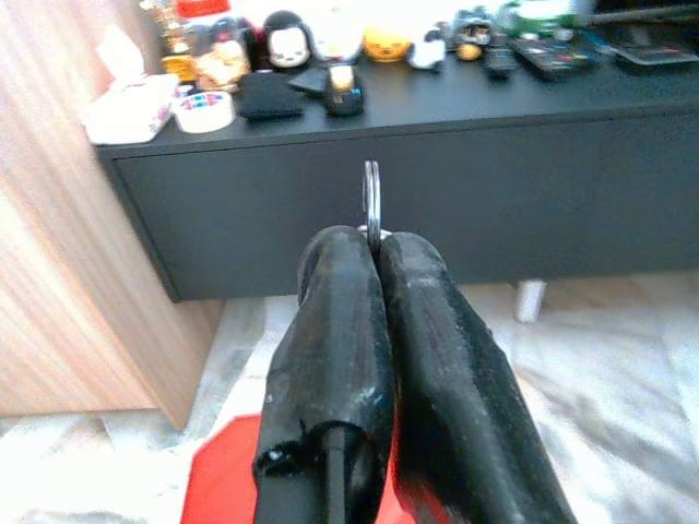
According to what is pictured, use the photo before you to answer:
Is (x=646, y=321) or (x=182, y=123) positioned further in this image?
(x=646, y=321)

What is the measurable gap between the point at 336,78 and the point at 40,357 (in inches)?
27.33

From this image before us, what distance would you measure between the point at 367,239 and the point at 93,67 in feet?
2.647

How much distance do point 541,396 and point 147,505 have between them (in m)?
0.804

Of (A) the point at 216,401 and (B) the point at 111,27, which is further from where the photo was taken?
(A) the point at 216,401

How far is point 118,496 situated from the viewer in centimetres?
84.9

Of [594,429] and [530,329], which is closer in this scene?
[594,429]

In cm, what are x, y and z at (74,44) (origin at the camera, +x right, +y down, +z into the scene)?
(-41.5, -31.6, 68.1)

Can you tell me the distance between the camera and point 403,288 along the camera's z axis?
7.1 cm

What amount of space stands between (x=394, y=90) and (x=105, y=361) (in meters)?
0.697

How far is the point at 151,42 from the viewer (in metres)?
0.905

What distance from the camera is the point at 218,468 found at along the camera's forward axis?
16.16 inches

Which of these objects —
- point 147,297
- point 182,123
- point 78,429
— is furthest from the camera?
point 78,429

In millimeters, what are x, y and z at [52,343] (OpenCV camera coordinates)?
(-495, 155, 747)

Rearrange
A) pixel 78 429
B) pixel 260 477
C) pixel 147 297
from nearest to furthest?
pixel 260 477 < pixel 147 297 < pixel 78 429

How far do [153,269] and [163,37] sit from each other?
0.487 m

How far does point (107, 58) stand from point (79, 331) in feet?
1.417

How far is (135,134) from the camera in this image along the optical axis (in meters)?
0.686

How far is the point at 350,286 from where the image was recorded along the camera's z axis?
0.068m

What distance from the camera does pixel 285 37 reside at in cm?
87.2

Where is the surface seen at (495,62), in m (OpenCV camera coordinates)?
(0.261, -0.332, 0.778)

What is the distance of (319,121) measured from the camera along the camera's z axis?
0.705m

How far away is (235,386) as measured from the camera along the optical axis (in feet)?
3.327
